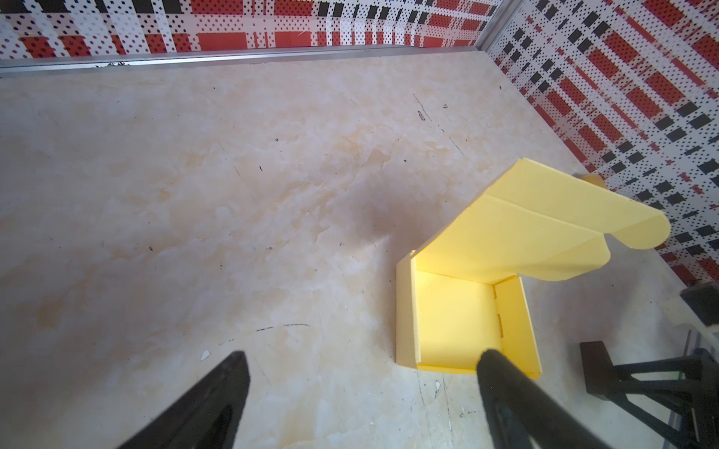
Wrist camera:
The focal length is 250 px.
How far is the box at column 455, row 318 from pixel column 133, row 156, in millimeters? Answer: 387 millimeters
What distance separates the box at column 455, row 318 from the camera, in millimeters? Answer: 304 millimeters
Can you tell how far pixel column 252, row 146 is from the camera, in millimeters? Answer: 311 millimeters
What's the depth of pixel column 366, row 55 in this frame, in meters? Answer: 0.481 meters
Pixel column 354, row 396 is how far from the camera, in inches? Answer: 9.2 inches
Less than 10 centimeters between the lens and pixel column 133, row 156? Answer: no
